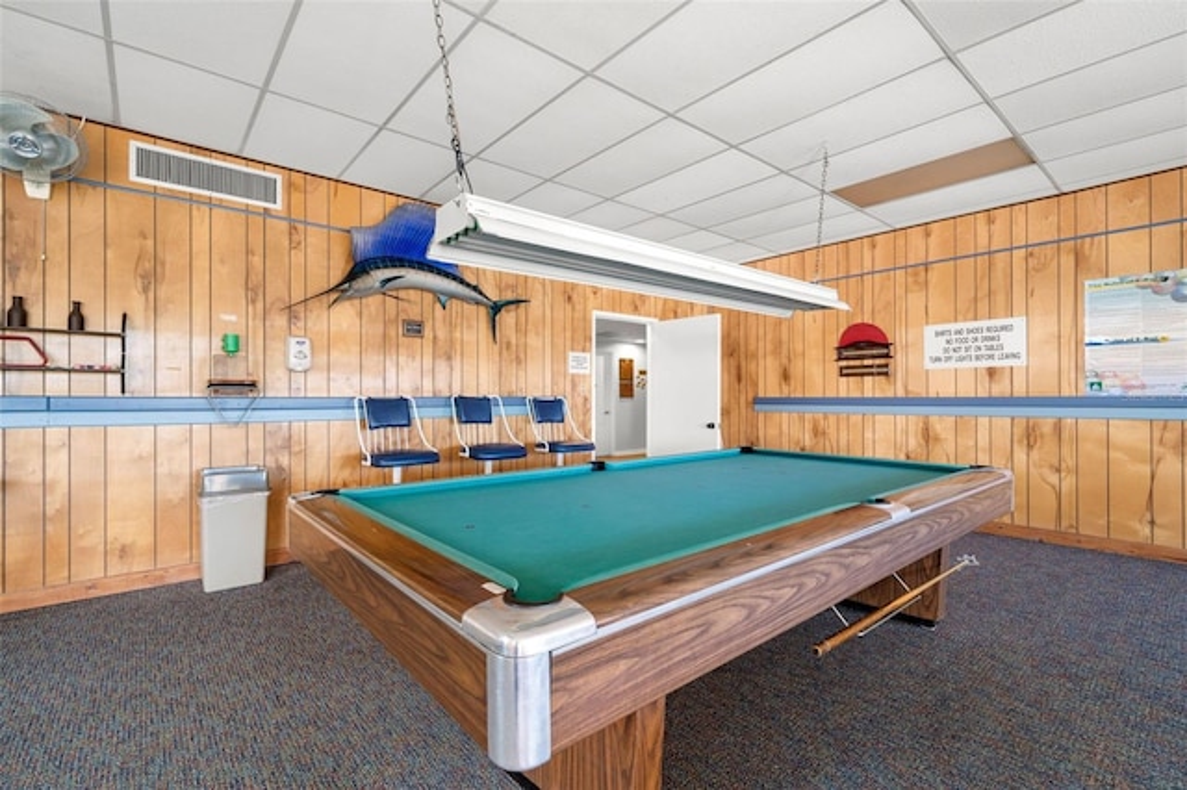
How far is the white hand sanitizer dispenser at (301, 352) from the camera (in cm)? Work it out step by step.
Edge pixels: (299, 336), (299, 372)
Real size ≈ 25.5 cm
Size in pixels = 372 - 336 = 36 px
Focal length ≈ 540 px
Distance from the camera = focal length × real size / size in pixels = 540 × 25.5 / 36 = 382.5 cm
